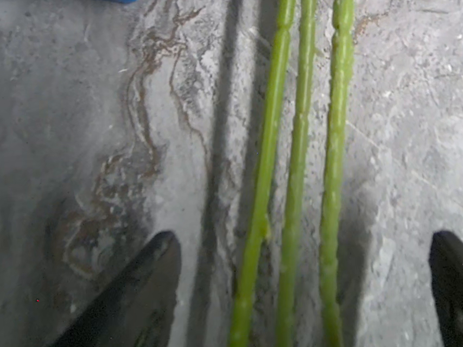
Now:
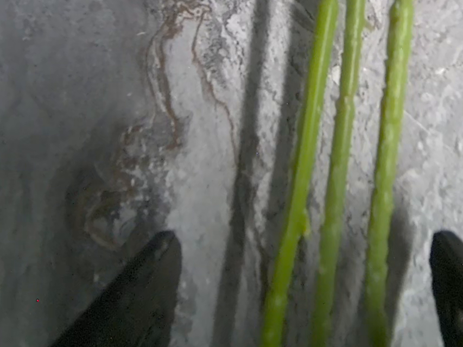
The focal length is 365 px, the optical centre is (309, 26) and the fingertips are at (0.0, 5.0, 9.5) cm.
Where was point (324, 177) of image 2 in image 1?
[284, 189]
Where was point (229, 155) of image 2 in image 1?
[202, 179]
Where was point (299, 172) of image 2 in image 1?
[260, 183]
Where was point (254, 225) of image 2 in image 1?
[226, 243]
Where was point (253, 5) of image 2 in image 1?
[224, 41]
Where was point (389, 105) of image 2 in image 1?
[333, 116]
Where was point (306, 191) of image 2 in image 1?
[267, 201]
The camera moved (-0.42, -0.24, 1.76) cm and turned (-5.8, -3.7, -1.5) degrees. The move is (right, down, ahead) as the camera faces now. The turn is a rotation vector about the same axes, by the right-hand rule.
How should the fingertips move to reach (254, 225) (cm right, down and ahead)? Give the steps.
Same point in image 1: (226, 243)
Lens distortion: small
With the camera's turn undone = (226, 243) rotated by (5.8, 3.7, 1.5) degrees = (249, 192)
Parallax in y = 192 - 225 = -33 px
Pixels from centre = 192 - 26 = 166 px
Depth = (focal length · move down - pixels from centre · move ahead) / parallax = (365 · (-0.24) - 166 · 1.76) / (-33) = (-87.6 - 292.16) / (-33) = -379.76 / (-33) = 11.5 cm
Right of the camera ≈ -1.8 cm
Down from the camera ≈ 5.9 cm
From the fingertips = (right, down, depth) - fingertips = (-1.8, 5.9, 11.5) - (0.0, 5.0, 9.5) = (-1.8, 0.9, 2.0) cm
Between the fingers? maybe
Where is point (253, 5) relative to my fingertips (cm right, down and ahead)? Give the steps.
Same point in image 1: (224, 41)
Lens distortion: small
With the camera's turn undone = (224, 41) rotated by (5.8, 3.7, 1.5) degrees = (249, 2)
Parallax in x = 249 - 253 = -4 px, too small to triangulate
Depth by eye ≈ 11.0 cm
Right of the camera = (x - centre x) · depth / focal length = (253 - 309) · 11.0 / 365 = -1.7 cm
Down from the camera = (y - centre y) · depth / focal length = (5 - 26) · 11.0 / 365 = -0.6 cm
From the fingertips = (right, down, depth) - fingertips = (-1.7, -0.6, 11.0) - (0.0, 5.0, 9.5) = (-1.7, -5.6, 1.5) cm
Between the fingers? no
